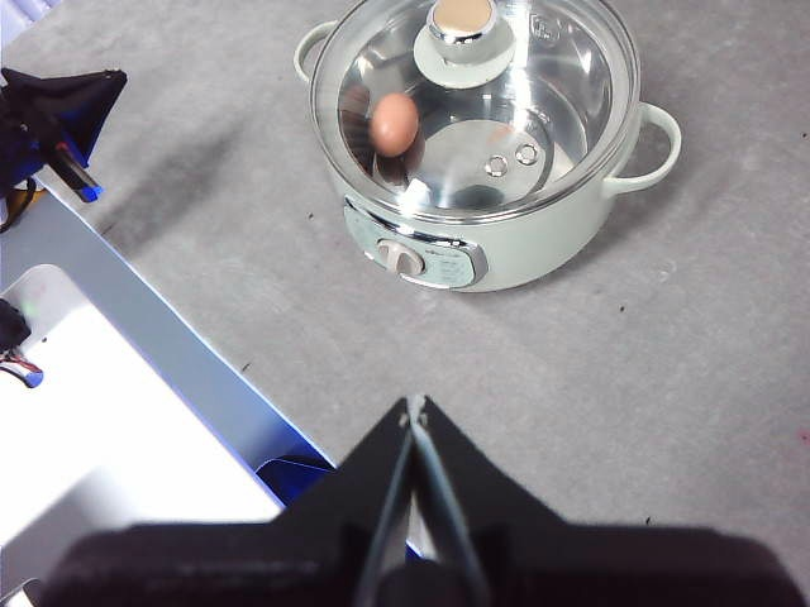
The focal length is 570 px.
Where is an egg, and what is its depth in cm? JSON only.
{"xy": [395, 123], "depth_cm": 47.0}
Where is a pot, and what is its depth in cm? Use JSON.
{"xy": [506, 247], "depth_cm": 40.4}
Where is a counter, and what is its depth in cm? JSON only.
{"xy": [658, 381], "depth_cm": 45.3}
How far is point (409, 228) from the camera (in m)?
0.40
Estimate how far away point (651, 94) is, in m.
0.55
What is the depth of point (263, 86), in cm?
62.2
